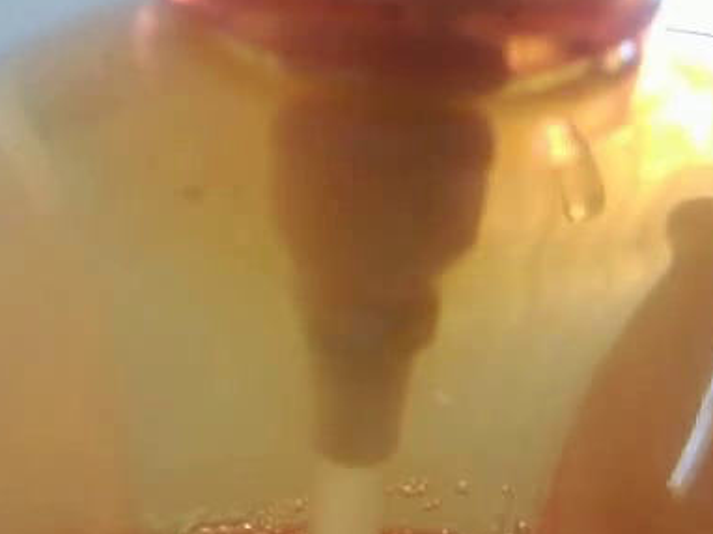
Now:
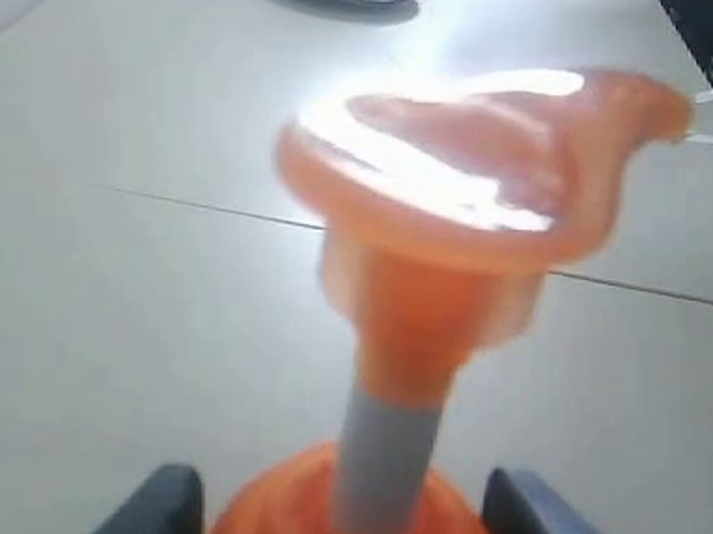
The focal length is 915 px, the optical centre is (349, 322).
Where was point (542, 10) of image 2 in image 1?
out of view
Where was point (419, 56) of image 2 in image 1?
out of view
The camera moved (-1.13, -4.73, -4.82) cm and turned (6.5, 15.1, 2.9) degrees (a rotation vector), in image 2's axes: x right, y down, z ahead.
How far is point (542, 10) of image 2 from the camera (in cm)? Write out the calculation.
Match in image 1: out of view, so can't triangulate
Depth ≈ 106.5 cm
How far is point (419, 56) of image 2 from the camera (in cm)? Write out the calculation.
Match in image 1: out of view, so can't triangulate
Depth ≈ 88.9 cm
